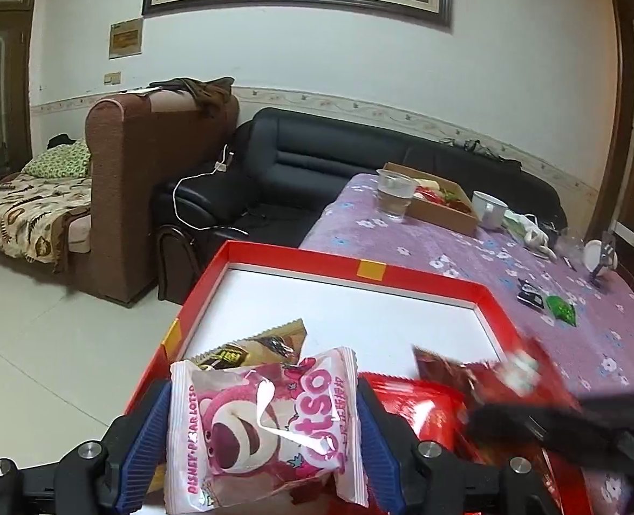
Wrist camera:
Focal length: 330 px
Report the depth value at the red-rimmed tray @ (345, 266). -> Roughly 30 centimetres
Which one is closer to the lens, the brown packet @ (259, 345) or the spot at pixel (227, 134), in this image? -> The brown packet @ (259, 345)
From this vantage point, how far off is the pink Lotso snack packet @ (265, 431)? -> Roughly 9 centimetres
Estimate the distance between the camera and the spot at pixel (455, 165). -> Roughly 156 centimetres
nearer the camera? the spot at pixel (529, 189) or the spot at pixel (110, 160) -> The spot at pixel (110, 160)
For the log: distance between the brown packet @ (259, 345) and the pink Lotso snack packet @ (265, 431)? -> Roughly 7 centimetres
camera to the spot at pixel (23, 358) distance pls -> Roughly 87 centimetres
